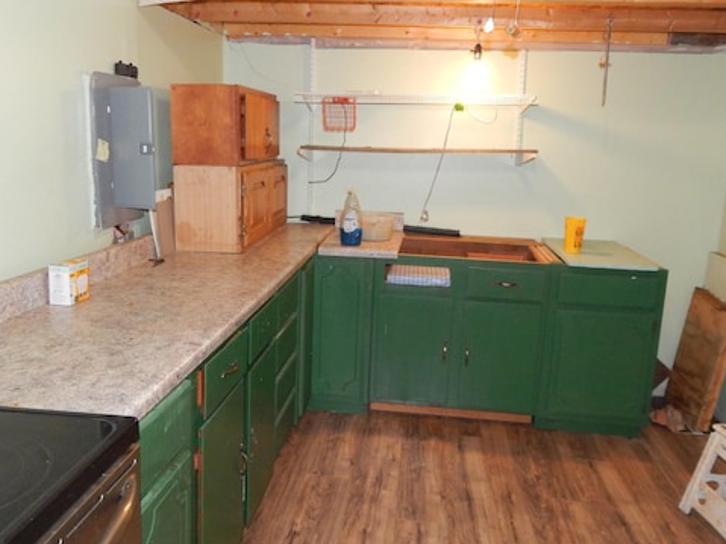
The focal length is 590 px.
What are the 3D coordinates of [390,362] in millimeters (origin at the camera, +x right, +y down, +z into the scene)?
(143, 481, 3174)

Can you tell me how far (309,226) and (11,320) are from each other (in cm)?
205

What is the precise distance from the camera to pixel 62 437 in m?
1.02

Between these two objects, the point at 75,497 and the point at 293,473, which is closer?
the point at 75,497

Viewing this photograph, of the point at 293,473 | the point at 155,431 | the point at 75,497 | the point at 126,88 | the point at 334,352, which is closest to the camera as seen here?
the point at 75,497

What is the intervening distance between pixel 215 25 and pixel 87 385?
255 cm

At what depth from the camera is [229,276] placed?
222cm

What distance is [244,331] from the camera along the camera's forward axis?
6.12ft

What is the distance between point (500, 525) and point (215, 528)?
1164 mm

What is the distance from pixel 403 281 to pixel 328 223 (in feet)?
2.45

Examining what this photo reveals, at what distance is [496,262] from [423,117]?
1045 mm

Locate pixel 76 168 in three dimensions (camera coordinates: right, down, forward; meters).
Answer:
(-0.99, -0.36, 2.01)

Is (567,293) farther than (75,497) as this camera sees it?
Yes

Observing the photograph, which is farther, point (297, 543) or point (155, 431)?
point (297, 543)

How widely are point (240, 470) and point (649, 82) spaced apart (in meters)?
2.99

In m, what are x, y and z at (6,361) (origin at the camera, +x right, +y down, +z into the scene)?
(-0.82, 0.21, 1.35)

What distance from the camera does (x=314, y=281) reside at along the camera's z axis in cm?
304

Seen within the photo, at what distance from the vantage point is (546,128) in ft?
11.3

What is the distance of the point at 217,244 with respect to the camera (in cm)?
260

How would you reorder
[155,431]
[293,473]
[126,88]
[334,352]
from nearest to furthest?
1. [155,431]
2. [126,88]
3. [293,473]
4. [334,352]

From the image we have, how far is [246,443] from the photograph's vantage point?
1977 mm

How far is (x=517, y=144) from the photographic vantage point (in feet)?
11.3

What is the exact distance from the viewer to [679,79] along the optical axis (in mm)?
3338
